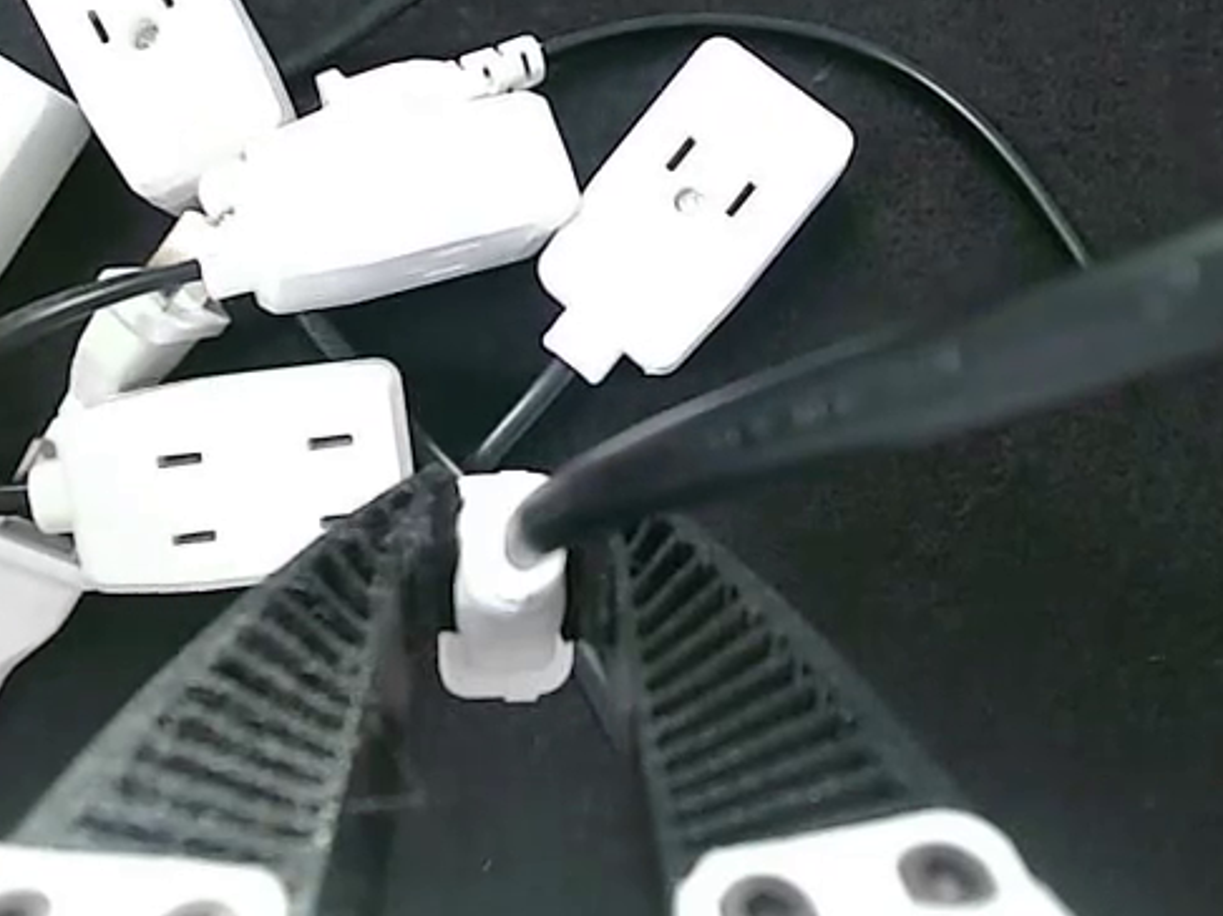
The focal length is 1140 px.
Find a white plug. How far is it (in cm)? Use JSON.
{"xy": [733, 157], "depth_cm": 17.8}
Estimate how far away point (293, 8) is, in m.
0.211
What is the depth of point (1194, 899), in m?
0.171
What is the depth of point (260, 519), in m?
0.172
